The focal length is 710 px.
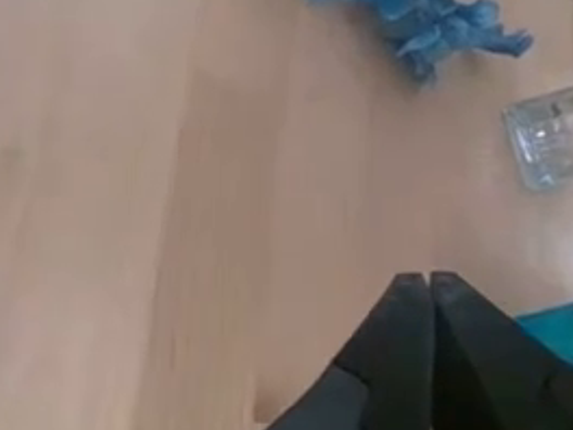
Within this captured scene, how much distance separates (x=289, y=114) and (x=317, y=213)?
0.145ft

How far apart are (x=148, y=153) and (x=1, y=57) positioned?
0.056 meters

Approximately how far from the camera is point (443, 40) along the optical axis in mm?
325

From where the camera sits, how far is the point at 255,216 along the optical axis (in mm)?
279

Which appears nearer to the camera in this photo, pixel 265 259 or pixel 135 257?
pixel 135 257

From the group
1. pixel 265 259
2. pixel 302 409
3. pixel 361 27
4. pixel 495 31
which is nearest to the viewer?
pixel 302 409

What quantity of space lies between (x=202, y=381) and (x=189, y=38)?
0.426ft

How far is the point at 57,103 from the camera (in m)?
0.240

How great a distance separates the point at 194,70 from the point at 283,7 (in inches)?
2.39

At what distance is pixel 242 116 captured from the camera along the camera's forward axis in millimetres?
285

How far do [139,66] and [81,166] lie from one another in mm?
46

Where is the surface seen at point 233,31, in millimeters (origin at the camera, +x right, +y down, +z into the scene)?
(-21, -75, 291)

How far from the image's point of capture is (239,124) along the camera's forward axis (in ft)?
0.930

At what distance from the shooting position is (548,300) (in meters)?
0.390

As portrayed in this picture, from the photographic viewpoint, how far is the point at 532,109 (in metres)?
0.387

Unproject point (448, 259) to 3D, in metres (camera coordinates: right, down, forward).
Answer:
(0.080, 0.022, 0.344)

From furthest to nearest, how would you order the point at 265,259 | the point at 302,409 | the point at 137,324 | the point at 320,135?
the point at 320,135 → the point at 265,259 → the point at 137,324 → the point at 302,409

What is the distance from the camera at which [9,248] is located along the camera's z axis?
22.1 cm

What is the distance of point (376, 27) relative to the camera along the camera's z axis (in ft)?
1.135

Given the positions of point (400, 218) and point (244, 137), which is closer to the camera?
point (244, 137)

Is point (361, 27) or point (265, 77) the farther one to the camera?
point (361, 27)

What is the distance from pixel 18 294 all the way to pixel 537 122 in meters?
0.287

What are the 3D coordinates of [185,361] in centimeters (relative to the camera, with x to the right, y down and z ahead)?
(-3.4, 5.0, 24.7)
